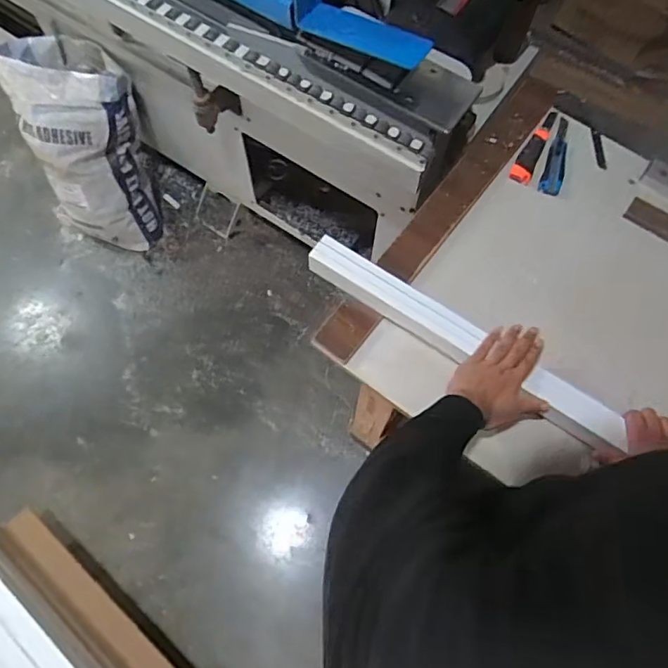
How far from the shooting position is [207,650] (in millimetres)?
1380

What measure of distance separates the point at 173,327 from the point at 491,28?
1.23 m

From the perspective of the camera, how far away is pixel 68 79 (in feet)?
4.46

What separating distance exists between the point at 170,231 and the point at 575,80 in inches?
61.39

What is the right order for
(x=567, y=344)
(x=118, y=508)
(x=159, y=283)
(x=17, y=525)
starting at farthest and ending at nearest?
1. (x=159, y=283)
2. (x=118, y=508)
3. (x=17, y=525)
4. (x=567, y=344)

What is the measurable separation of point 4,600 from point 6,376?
28.55 inches

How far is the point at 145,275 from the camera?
1.77m

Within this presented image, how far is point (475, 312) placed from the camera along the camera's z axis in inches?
35.95

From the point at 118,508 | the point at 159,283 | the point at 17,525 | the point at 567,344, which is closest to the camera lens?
the point at 567,344

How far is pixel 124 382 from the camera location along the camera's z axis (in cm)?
165.3

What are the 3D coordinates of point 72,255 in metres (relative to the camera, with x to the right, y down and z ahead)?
(-0.896, -0.269, 1.810)

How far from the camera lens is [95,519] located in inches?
57.88

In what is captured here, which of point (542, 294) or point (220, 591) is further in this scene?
point (220, 591)

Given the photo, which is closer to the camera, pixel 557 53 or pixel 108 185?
pixel 108 185

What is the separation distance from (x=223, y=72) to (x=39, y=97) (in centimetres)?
65.8

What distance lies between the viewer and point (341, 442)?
160.1 centimetres

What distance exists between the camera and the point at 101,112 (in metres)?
1.45

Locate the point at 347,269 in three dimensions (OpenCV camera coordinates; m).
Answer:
(0.021, -0.105, 0.865)

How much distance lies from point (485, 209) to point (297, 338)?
0.86 m

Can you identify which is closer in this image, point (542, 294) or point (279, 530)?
point (542, 294)

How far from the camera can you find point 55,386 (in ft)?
5.30

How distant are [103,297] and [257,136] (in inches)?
31.37

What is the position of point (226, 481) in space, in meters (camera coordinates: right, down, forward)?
(-0.316, 0.434, 1.555)
